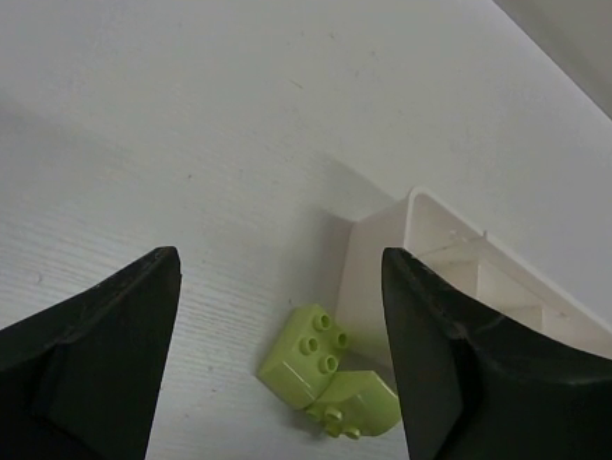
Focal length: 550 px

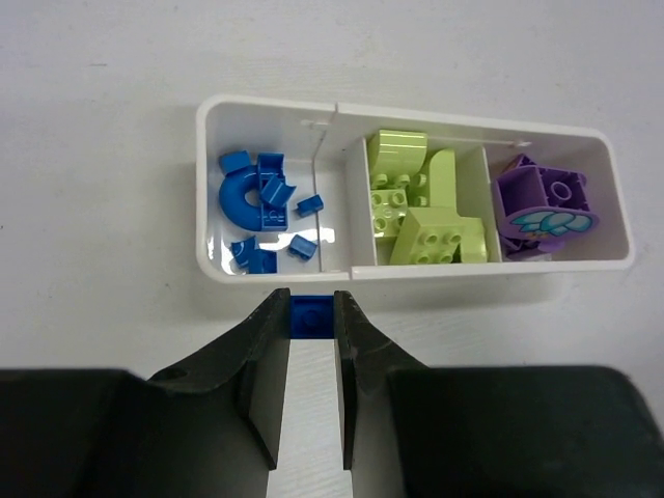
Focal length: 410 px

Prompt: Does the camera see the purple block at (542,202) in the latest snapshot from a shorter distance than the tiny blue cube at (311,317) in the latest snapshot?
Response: No.

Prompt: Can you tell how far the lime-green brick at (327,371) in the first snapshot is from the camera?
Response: 30.0 cm.

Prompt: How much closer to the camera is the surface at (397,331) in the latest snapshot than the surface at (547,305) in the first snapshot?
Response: 15.2 cm.

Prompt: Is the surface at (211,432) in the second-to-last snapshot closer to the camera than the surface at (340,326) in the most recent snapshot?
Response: No.

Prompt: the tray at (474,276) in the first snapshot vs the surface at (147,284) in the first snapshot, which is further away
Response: The tray at (474,276) in the first snapshot.

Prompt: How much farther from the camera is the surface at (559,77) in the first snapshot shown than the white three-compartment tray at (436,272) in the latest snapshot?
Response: 46.8 cm.

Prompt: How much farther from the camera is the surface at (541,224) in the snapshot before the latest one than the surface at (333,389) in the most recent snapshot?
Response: 30.0 cm.

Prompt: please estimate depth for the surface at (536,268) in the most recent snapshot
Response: 23.7 cm.

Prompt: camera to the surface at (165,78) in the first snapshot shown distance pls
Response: 30.1 cm.

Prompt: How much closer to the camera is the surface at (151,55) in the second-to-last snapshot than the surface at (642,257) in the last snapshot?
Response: 5.3 cm.

